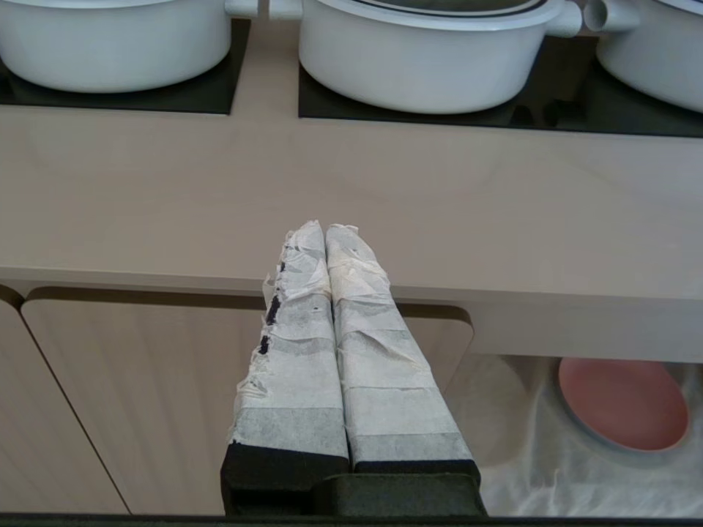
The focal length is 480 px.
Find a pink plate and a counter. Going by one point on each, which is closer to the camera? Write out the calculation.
Pink plate: at (622, 403), depth ≈ 78.6 cm
Counter: at (108, 197), depth ≈ 41.6 cm
Comparison: 41.6 < 78.6
Answer: counter
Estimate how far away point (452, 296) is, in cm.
36.4
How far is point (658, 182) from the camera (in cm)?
47.9
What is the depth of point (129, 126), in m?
0.49
